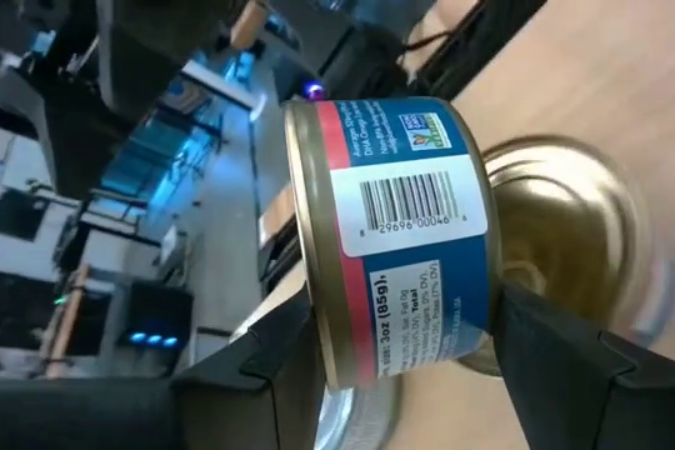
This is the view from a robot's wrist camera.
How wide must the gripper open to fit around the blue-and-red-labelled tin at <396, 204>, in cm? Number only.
4.0
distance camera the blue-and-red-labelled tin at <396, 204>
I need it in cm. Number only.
7.9
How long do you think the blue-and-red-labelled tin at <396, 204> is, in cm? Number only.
6.0
